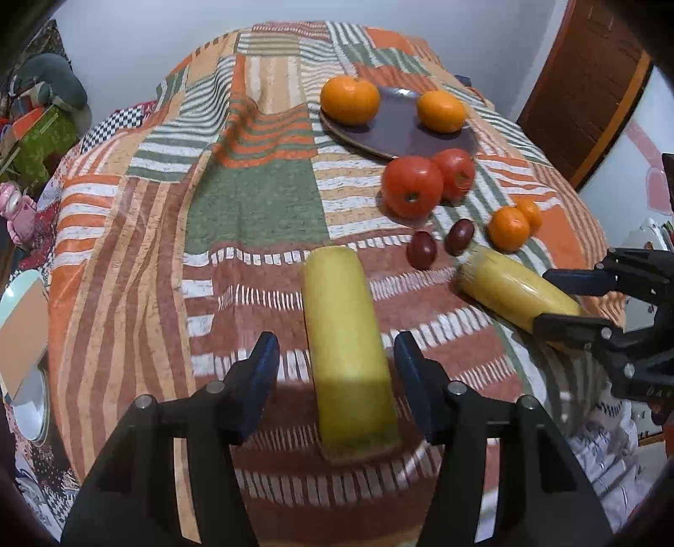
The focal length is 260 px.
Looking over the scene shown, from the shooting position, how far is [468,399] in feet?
0.219

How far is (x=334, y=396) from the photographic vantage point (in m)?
0.101

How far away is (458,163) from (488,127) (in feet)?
0.786

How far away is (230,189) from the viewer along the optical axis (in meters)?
0.197

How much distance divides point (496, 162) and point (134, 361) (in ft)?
1.328

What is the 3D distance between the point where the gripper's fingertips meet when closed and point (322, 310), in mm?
19

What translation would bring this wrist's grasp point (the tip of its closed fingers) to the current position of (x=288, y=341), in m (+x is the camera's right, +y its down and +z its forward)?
(-0.026, 0.002, 0.002)

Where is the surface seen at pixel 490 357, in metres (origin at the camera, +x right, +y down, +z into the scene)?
(0.090, 0.050, 0.128)

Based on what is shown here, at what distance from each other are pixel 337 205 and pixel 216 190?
0.102m

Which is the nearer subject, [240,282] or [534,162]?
[240,282]

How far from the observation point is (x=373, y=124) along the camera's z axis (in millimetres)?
265

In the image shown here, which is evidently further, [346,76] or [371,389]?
[346,76]

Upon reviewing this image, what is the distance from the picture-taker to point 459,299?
0.154 metres

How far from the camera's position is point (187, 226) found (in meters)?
0.163

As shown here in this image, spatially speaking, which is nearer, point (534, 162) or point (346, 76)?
point (346, 76)

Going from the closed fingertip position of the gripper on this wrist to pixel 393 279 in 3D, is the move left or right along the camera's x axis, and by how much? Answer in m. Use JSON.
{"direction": "right", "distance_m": 0.036}

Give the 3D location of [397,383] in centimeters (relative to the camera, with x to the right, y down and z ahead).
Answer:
(3.1, 5.8, 12.3)

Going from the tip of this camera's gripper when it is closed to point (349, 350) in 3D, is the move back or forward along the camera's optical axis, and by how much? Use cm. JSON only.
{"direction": "back", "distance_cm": 2.1}

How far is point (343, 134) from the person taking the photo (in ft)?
0.763

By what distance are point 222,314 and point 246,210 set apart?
87 millimetres

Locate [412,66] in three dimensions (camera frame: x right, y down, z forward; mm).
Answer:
(158, -441, 408)

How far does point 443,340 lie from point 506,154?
289mm

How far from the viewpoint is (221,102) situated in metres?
0.250

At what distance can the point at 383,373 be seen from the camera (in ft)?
0.354

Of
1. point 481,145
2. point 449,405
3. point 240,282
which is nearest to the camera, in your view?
point 449,405

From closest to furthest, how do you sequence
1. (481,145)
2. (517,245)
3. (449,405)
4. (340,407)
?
(449,405) → (340,407) → (517,245) → (481,145)
